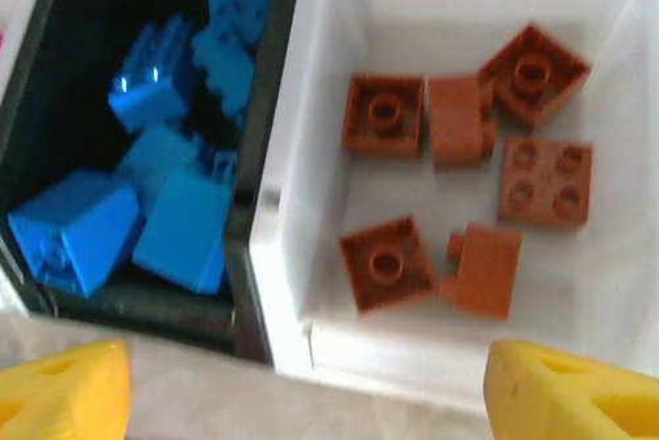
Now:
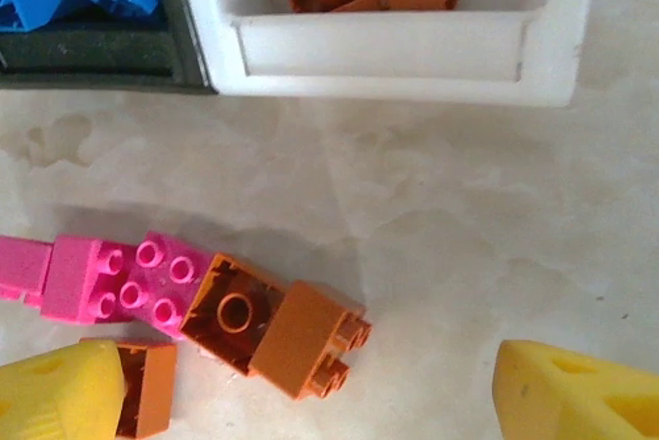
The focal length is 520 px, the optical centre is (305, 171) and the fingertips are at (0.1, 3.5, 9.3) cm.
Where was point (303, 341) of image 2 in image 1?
out of view
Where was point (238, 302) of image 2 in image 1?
out of view
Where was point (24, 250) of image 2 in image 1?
out of view
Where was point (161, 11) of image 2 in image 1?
[226, 292]
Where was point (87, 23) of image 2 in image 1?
[147, 285]
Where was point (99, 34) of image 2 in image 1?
[160, 304]
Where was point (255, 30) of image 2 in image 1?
[325, 335]
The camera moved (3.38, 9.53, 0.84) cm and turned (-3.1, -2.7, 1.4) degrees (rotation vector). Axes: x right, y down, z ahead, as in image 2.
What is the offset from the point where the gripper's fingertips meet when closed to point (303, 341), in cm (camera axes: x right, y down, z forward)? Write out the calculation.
In image 1: out of view, so can't triangulate
Estimated depth ≈ 15.8 cm
Right of the camera = (x − centre x) × depth ÷ focal length = (303 − 305) × 15.8 ÷ 520 = -0.1 cm
Down from the camera = (y − centre y) × depth ÷ focal length = (341 − 171) × 15.8 ÷ 520 = 5.2 cm
From the fingertips = (right, down, depth) − fingertips = (-0.1, 5.2, 15.8) − (0.1, 3.5, 9.3) = (-0.2, 1.7, 6.5) cm
Between the fingers? no
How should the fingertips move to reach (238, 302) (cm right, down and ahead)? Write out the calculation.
In image 1: out of view, so can't triangulate
Estimated depth ≈ 18.4 cm
Right of the camera = (x − centre x) × depth ÷ focal length = (238 − 305) × 18.4 ÷ 520 = -2.4 cm
Down from the camera = (y − centre y) × depth ÷ focal length = (302 − 171) × 18.4 ÷ 520 = 4.6 cm
From the fingertips = (right, down, depth) − fingertips = (-2.4, 4.6, 18.4) − (0.1, 3.5, 9.3) = (-2.5, 1.1, 9.1) cm
Between the fingers? no
